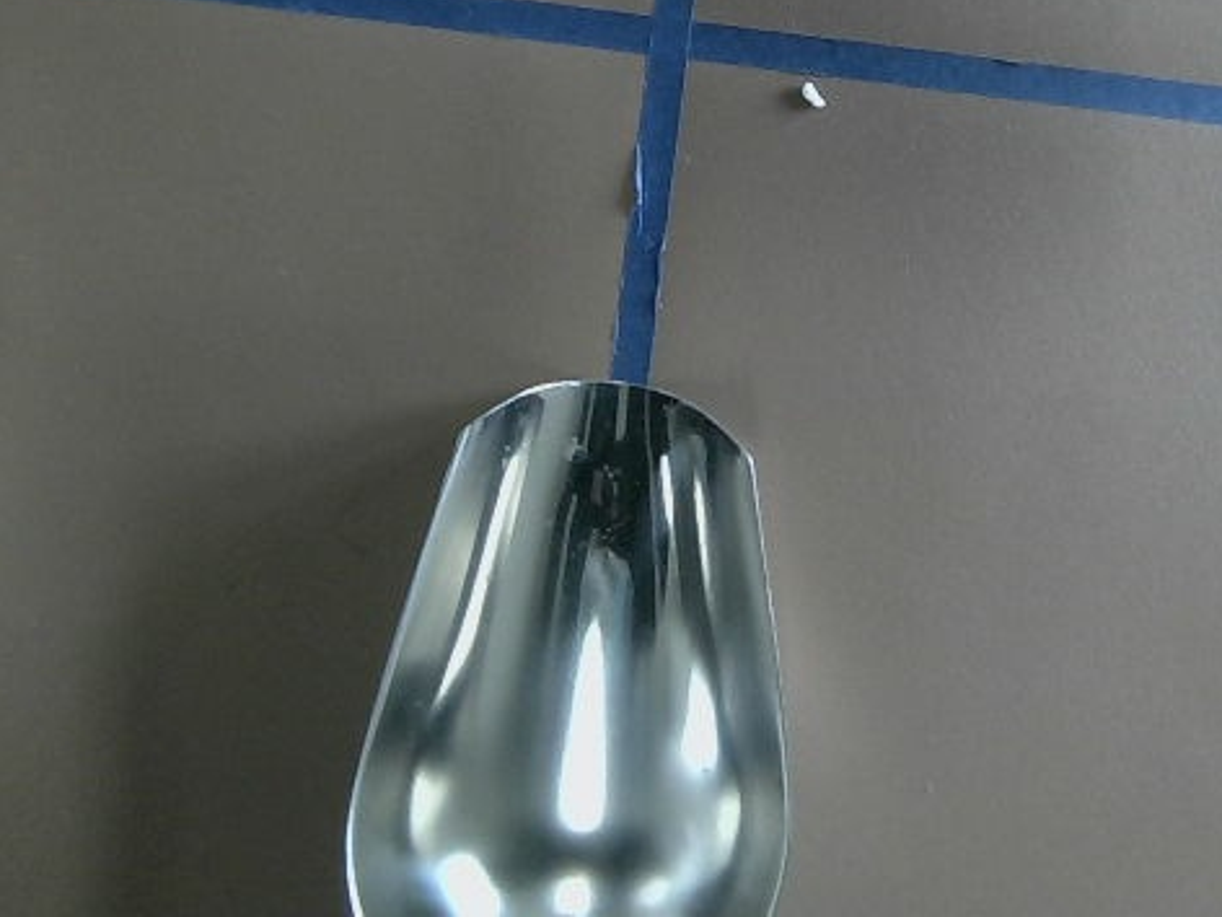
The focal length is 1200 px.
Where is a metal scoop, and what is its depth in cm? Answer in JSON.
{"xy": [573, 749], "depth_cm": 27.3}
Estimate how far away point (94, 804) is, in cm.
29.6
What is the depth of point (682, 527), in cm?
28.8
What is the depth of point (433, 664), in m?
0.274
